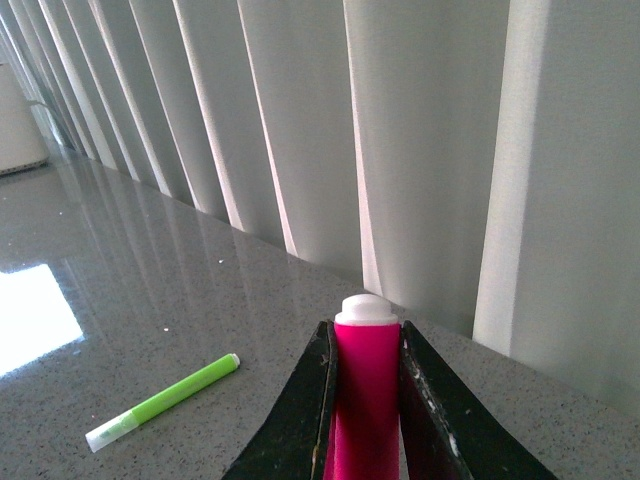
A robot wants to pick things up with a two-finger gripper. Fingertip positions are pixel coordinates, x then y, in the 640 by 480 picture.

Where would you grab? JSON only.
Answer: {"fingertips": [[156, 388], [173, 421]]}

